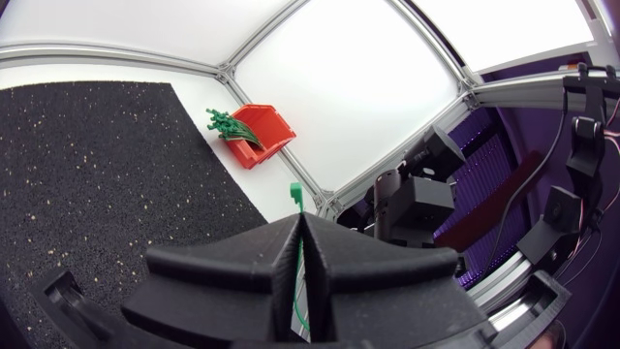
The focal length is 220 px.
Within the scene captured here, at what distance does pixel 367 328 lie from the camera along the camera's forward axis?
2.6 centimetres

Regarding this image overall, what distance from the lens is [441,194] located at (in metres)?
0.153

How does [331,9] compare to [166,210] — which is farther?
[331,9]

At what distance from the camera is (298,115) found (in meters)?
0.852

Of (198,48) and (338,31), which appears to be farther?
(338,31)

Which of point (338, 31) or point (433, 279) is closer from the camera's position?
point (433, 279)

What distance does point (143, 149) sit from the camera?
1.102ft

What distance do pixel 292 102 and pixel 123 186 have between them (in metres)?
0.688

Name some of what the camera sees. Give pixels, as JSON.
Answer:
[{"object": "red box", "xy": [259, 136]}]

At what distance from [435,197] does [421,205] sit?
0.015 meters

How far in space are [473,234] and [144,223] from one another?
8.697 ft

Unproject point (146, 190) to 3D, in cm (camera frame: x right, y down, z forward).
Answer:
(-25.6, 5.4, 29.8)

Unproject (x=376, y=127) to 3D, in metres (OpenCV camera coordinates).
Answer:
(0.285, -0.115, 0.790)

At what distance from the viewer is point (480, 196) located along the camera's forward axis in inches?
83.17

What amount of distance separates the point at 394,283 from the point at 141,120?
0.491 m

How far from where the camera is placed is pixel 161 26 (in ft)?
1.452

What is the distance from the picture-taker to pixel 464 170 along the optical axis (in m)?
2.133

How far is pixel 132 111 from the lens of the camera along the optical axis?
353mm
